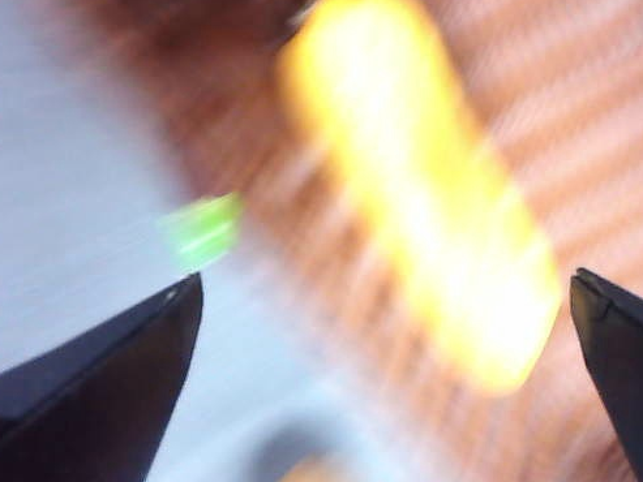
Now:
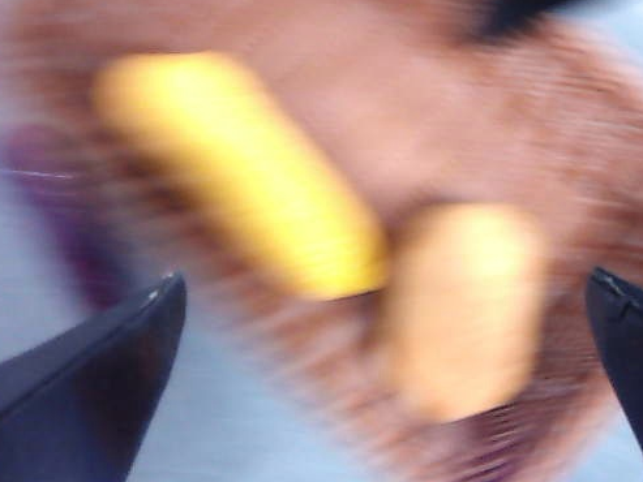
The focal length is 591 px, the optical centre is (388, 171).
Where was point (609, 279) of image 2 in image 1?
on the gripper
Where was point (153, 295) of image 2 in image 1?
on the gripper
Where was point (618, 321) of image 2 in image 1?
on the gripper
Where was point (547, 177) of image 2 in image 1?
out of view
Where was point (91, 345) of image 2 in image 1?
on the gripper
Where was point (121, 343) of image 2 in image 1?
on the gripper
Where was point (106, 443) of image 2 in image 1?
on the gripper
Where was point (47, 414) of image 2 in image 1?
on the gripper
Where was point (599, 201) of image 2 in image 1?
out of view
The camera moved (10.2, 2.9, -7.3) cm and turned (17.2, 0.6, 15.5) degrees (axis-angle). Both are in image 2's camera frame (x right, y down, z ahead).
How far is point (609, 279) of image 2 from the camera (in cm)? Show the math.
Same point in image 1: it moves with the camera, so can't triangulate
Depth ≈ 11.3 cm
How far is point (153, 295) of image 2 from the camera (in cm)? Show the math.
Same point in image 1: it moves with the camera, so can't triangulate
Depth ≈ 10.9 cm
